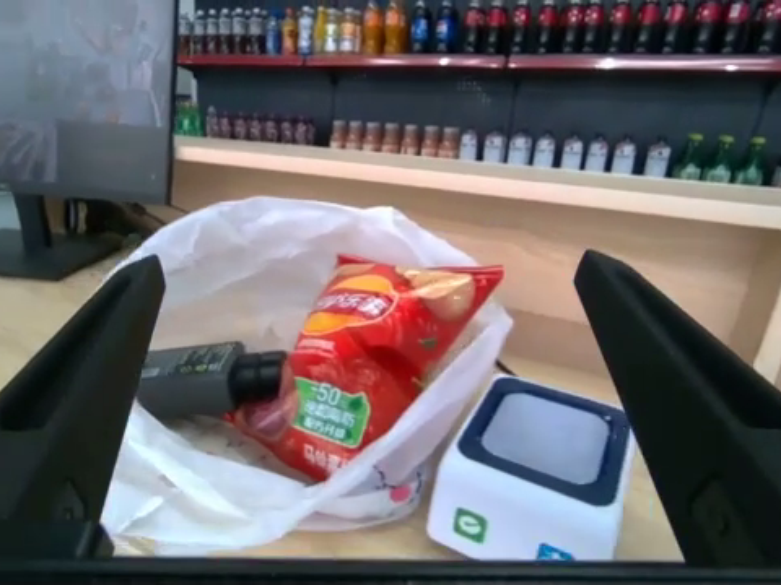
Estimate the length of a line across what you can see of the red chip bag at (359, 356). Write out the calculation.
Actual size ~ 17.3 cm
Endpoints: (285, 462), (422, 268)
Size in the image = sqrt((422 - 285)**2 + (462 - 268)**2) = 237 px
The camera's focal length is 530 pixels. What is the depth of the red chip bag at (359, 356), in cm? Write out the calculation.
Distance = focal length * actual size / size in the image = 530 * 17.3 / 237 = 38.7 cm
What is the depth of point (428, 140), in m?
1.84
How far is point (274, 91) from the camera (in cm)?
212.9
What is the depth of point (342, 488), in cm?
29.6
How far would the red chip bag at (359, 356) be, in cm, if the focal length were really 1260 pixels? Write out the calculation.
Distance = focal length * actual size / size in the image = 1260 * 17.3 / 237 = 92.0 cm
